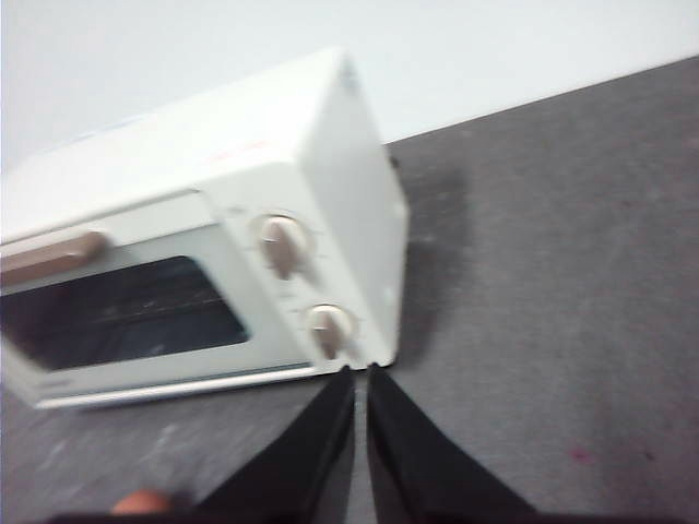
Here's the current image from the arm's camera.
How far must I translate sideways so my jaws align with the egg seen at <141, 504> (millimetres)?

left 146

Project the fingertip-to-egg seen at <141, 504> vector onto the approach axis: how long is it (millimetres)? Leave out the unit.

146

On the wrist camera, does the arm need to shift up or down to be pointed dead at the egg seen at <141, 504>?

down

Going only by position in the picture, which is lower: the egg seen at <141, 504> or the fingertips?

the egg seen at <141, 504>

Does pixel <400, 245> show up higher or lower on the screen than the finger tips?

higher

